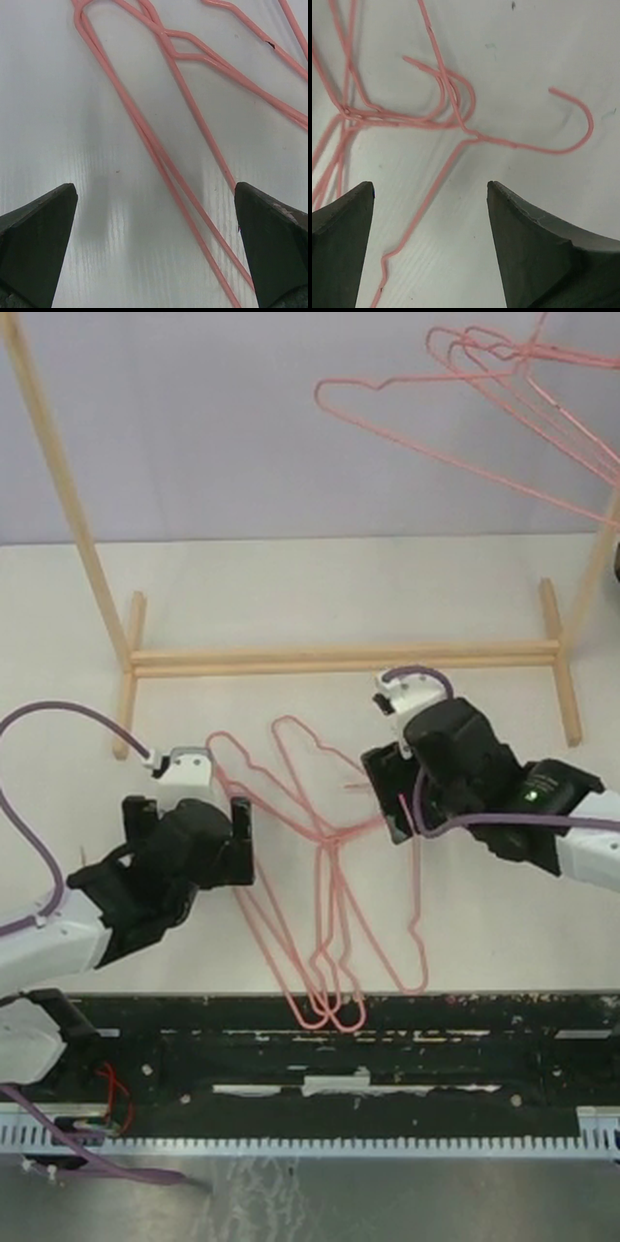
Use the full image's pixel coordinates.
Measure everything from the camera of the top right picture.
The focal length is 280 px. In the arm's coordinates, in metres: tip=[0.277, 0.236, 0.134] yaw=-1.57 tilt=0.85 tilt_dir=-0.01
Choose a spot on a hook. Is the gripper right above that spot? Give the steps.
Hook: pixel (591, 122)
Where the gripper would land: (430, 166)
Gap right in the picture ≈ 0.160 m
Gap up in the picture ≈ 0.044 m
Picture right, in the arm's axes = (cos(yaw), sin(yaw)) = (cos(-1.57), sin(-1.57)) = (0.001, -1.000)
Picture up, in the arm's axes = (-sin(yaw), cos(yaw)) = (1.000, 0.001)
Move = gap right × picture right + gap up × picture up = 0.160 × (0.001, -1.000) + 0.044 × (1.000, 0.001) = (0.044, -0.160) m
New position = tip + move = (0.277, 0.236) + (0.044, -0.160) = (0.321, 0.076) m
Distance to move = √(0.044² + (-0.160)²) = 0.166 m
Lined up (within 0.02 m)? 0.166 ≥ 0.02, so no
